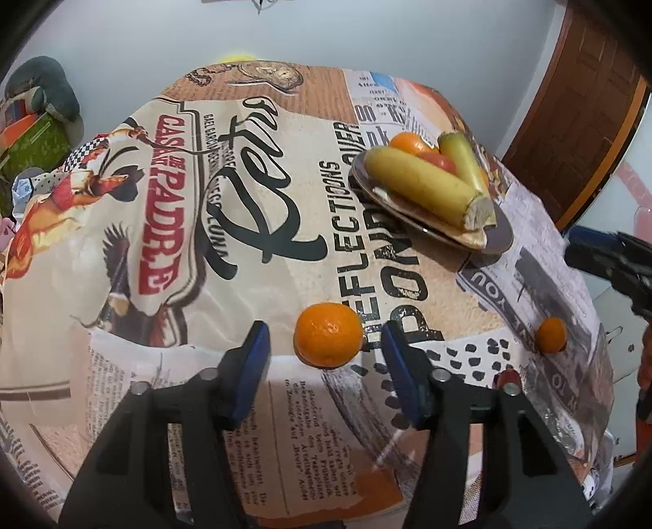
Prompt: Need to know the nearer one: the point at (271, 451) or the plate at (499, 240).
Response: the point at (271, 451)

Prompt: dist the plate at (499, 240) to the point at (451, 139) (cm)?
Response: 11.6 cm

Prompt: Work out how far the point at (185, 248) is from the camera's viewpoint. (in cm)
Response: 15.7 cm

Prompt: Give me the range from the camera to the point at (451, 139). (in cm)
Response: 21.9 cm

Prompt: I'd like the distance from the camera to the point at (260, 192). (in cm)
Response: 20.9 cm

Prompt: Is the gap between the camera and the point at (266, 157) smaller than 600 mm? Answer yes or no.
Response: yes

